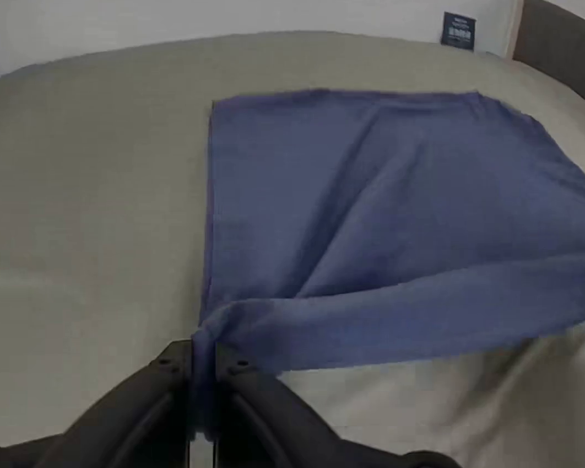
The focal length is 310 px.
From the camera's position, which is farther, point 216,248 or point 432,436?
point 216,248

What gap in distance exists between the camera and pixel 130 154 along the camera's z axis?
34.7 centimetres

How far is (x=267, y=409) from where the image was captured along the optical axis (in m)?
0.07

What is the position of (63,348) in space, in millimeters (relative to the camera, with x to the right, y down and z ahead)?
(-169, 94, 185)

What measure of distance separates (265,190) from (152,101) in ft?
1.06

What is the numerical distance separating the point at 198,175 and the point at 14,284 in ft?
0.74

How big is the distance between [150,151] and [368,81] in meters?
0.44

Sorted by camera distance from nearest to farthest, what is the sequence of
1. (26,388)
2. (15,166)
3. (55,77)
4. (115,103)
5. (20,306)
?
(26,388) → (20,306) → (15,166) → (115,103) → (55,77)

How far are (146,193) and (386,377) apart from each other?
0.929ft

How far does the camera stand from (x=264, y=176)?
29.2 centimetres

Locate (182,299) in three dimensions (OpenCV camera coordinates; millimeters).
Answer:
(-84, 52, 230)

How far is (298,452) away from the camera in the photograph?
57 mm

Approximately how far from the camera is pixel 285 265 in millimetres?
230

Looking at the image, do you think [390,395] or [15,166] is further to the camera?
[15,166]

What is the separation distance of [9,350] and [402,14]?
4.350 ft

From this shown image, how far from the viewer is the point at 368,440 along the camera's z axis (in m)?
0.18

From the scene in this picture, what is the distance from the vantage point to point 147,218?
281 millimetres

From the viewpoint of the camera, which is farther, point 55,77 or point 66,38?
point 66,38

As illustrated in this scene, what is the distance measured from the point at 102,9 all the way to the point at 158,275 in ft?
3.25

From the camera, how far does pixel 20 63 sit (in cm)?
70.0

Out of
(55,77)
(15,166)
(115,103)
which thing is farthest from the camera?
(55,77)

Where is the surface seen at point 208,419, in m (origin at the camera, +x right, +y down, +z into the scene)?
(-0.023, 0.059, 0.086)

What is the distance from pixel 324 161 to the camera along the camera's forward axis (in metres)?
0.29
